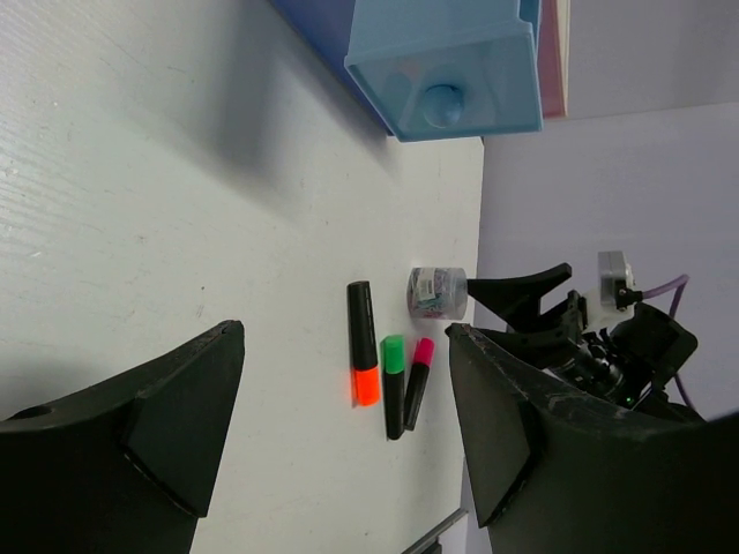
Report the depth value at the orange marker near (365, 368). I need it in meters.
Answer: Its depth is about 0.381 m.
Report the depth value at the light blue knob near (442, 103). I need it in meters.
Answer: Its depth is about 0.203 m.
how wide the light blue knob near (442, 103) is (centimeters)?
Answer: Roughly 1.9 cm.
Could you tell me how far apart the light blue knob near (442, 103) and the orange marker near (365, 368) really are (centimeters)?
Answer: Close to 23.7 cm.
